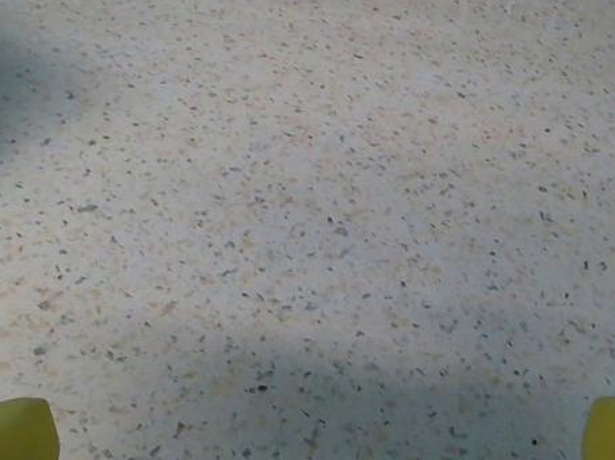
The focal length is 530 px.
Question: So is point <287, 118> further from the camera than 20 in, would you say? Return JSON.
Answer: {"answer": false}

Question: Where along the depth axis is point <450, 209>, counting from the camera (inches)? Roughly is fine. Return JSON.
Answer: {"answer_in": 9}

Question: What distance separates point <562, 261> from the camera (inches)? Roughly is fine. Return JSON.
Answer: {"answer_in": 8}

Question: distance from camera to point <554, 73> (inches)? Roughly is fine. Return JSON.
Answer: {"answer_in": 11}

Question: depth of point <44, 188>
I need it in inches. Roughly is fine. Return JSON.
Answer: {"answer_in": 9}

